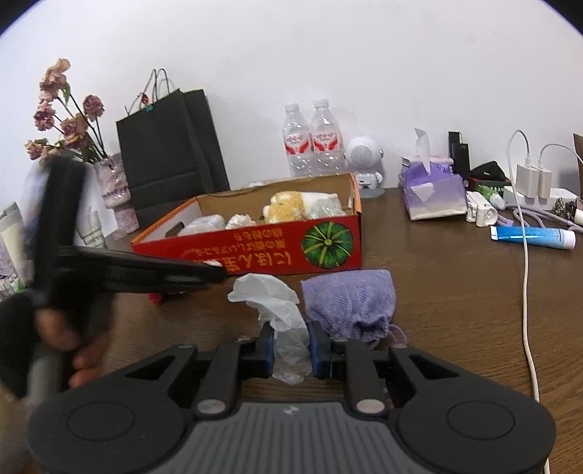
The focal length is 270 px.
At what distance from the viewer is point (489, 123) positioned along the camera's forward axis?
1.505ft

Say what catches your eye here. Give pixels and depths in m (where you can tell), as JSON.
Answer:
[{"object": "blue tube", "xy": [532, 237]}, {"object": "black paper bag", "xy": [164, 160], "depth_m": 0.564}, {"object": "purple tissue pack", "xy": [434, 193], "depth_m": 0.368}, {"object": "white round speaker", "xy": [364, 157], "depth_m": 0.520}, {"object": "white cable", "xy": [525, 255]}, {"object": "crumpled white tissue", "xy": [272, 295], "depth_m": 0.133}]

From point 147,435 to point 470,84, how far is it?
74.1 cm

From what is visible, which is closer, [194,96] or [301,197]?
[301,197]

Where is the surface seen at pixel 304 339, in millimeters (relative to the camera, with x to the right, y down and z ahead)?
(5, 36, 122)

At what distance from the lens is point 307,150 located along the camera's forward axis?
55.5cm

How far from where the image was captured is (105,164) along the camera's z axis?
590mm

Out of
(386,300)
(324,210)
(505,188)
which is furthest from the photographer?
(505,188)

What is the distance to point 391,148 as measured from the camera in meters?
0.560

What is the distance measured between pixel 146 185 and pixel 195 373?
673 millimetres

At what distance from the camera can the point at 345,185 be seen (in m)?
0.480

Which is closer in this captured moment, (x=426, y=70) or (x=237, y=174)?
(x=426, y=70)

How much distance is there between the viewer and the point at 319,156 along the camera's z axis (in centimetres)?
55.5

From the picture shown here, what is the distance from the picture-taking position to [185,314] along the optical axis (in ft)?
0.982

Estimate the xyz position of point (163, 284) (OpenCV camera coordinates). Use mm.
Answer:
(-81, 14, 158)

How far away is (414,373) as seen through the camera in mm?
68

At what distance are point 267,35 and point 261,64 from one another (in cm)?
7.9

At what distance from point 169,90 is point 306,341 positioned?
0.759 meters
